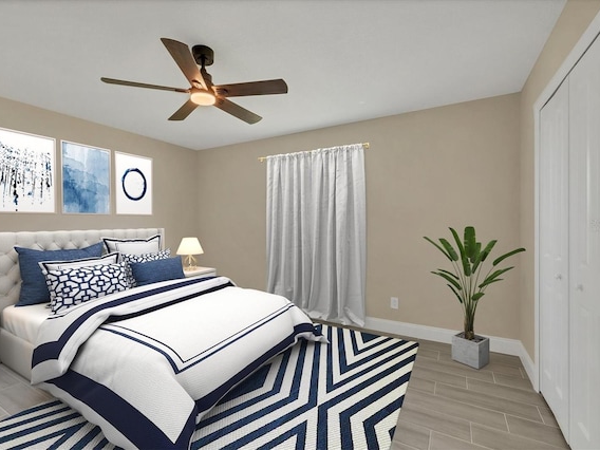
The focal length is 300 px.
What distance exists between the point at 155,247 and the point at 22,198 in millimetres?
1401

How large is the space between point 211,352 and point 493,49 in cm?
292

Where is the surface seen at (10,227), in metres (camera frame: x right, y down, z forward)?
(-2.94, 0.03, 2.96)

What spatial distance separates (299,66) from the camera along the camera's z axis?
8.00 ft

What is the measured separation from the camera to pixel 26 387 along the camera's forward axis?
2.31 metres

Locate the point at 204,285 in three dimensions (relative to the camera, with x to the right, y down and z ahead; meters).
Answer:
(-0.93, 0.59, 2.90)

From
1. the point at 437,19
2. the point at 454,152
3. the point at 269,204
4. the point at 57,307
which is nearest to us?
the point at 437,19

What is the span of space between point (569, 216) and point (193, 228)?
4.69 metres

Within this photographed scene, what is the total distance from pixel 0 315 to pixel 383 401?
3.45 metres

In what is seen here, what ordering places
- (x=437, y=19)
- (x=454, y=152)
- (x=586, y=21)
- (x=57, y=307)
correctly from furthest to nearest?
(x=454, y=152) > (x=57, y=307) > (x=437, y=19) > (x=586, y=21)

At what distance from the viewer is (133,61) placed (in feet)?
7.59

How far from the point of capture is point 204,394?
1801 mm

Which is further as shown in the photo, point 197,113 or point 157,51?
point 197,113

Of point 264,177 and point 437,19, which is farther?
point 264,177

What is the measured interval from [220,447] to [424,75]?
3109 mm

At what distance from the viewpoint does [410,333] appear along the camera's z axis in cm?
347

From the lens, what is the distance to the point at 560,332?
194cm

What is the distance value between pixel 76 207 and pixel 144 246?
0.90 m

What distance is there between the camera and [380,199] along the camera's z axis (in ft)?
12.1

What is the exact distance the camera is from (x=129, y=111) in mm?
3322

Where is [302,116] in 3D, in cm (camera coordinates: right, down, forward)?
(3, -128, 357)

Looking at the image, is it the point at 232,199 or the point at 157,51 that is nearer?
the point at 157,51

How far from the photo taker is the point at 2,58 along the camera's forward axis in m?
2.22
